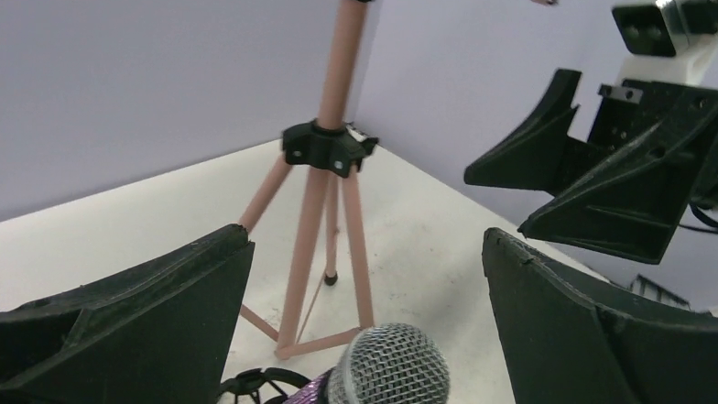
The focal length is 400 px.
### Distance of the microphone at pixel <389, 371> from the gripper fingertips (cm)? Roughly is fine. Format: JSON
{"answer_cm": 6}

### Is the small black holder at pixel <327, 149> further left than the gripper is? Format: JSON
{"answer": true}

